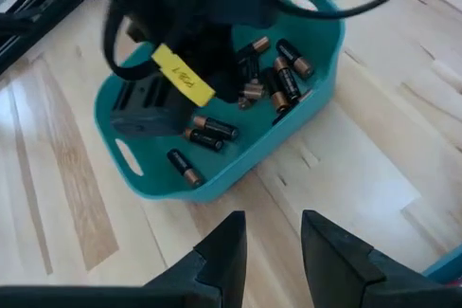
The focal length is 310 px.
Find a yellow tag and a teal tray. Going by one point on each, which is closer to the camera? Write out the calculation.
Yellow tag: at (186, 81), depth ≈ 18.1 cm
Teal tray: at (315, 36), depth ≈ 27.8 cm
Compare the depths: 18.1 < 27.8
Closer to the camera: yellow tag
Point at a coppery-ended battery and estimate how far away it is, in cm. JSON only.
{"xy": [178, 160], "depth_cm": 30.8}
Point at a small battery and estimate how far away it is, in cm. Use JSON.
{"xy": [197, 136], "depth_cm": 30.8}
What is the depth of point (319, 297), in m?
0.087
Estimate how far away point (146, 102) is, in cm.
18.8
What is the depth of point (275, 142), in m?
0.267
